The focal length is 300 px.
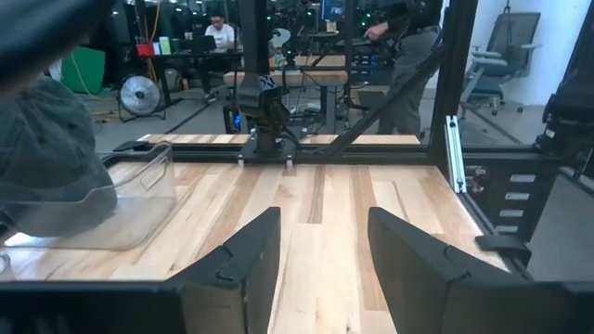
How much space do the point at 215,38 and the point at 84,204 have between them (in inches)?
162.92

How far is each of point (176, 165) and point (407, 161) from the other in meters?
0.510

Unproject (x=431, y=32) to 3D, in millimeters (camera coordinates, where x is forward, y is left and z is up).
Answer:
(1880, -833, 864)

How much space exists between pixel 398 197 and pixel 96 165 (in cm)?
51.3

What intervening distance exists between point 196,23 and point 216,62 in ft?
1.859

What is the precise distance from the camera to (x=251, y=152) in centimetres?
67.2

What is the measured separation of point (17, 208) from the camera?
0.396 metres

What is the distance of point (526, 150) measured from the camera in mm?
631

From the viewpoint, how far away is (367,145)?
68.9cm

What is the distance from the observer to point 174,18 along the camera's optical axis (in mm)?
4148

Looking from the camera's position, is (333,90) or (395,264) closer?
(395,264)

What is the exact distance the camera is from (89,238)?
17.56 inches

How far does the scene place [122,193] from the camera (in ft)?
1.282

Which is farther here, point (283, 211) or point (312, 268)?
point (283, 211)

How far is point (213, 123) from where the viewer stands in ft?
11.762

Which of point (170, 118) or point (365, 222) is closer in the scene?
point (365, 222)

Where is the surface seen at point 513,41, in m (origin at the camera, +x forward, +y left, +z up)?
(3.447, -2.491, 1.492)

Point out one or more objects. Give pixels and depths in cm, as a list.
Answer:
- dark green hat (46, 159): 39.4 cm
